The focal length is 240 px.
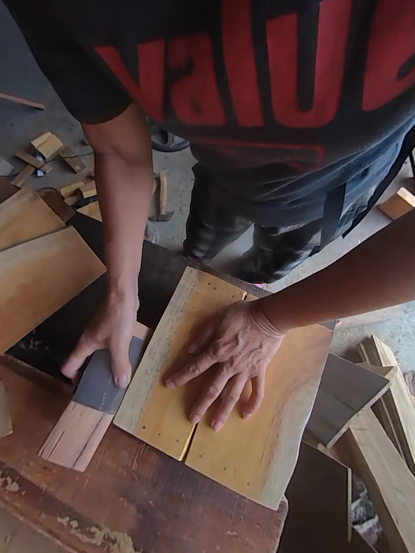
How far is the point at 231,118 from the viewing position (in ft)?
0.58

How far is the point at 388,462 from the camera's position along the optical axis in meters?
0.57

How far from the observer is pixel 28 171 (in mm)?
1441

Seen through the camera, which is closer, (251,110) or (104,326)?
(251,110)

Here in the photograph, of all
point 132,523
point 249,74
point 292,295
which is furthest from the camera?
point 132,523

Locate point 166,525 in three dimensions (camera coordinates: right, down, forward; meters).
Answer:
(-0.056, 0.339, 0.322)

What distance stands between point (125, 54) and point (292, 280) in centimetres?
114.4

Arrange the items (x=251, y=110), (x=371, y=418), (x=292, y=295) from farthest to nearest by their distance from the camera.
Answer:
(x=371, y=418) → (x=292, y=295) → (x=251, y=110)

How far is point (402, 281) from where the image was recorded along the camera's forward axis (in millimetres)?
197

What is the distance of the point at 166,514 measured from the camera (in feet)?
1.07

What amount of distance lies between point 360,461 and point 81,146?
192.2 centimetres

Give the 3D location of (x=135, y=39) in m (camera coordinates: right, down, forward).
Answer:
(-0.050, -0.163, 0.163)

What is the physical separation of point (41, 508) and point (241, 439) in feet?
1.00

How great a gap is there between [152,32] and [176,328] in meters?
0.29

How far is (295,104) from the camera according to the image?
149mm

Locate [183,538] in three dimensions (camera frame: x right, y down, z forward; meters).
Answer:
(-0.032, 0.351, 0.317)

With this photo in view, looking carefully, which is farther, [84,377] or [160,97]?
[84,377]

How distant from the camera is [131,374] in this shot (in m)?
0.32

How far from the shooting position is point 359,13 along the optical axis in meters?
0.11

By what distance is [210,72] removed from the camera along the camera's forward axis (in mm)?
155

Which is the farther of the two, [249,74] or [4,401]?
[4,401]

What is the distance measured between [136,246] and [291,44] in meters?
0.27

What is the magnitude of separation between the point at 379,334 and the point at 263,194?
3.872 feet
